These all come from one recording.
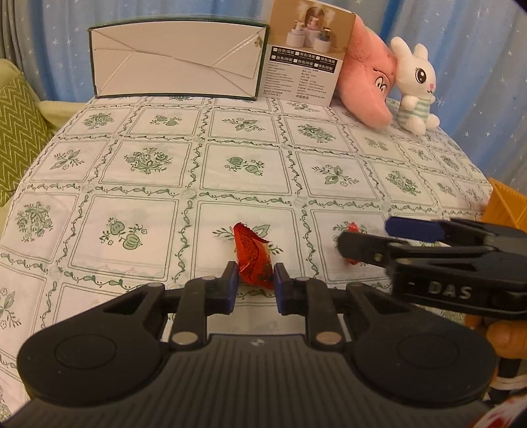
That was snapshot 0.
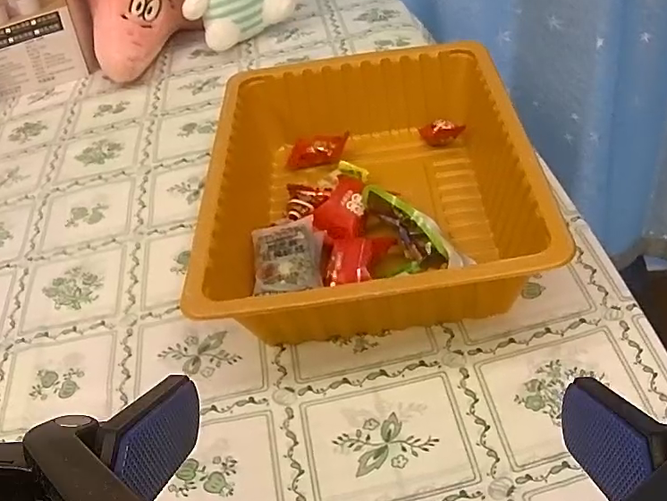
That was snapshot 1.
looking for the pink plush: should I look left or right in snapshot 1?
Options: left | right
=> left
